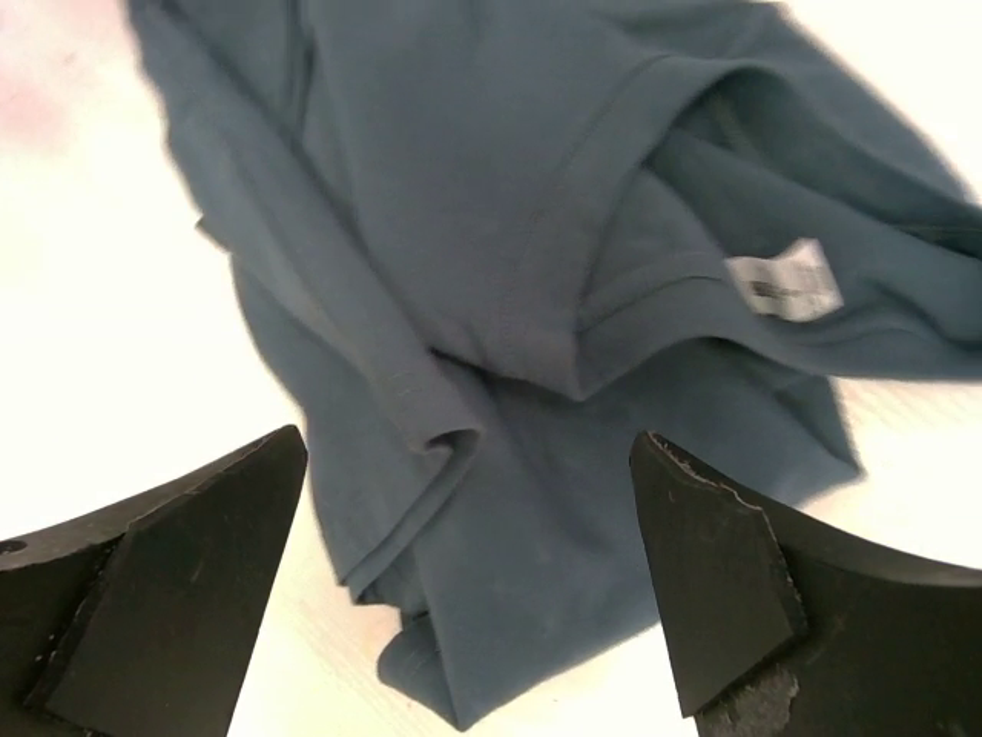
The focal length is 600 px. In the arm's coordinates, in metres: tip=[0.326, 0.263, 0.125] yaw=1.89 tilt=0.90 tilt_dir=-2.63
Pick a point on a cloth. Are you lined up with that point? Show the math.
Cloth: pixel (485, 211)
Spot straight below the gripper: (522, 421)
Error right in the image ≈ -0.012 m
Error up in the image ≈ 0.076 m
Image right, in the arm's axes = (cos(yaw), sin(yaw)) = (cos(1.89), sin(1.89)) = (-0.314, 0.949)
Image up, in the arm's axes = (-sin(yaw), cos(yaw)) = (-0.949, -0.314)
Move = error right * image right + error up * image up = -0.012 * (-0.314, 0.949) + 0.076 * (-0.949, -0.314) = (-0.068, -0.035) m
Target = tip + move = (0.326, 0.263) + (-0.068, -0.035) = (0.258, 0.228) m
Distance to move = sqrt((-0.068)^2 + (-0.035)^2) = 0.076 m
Lined up (within 0.02 m)? 0.076 >= 0.02, so no
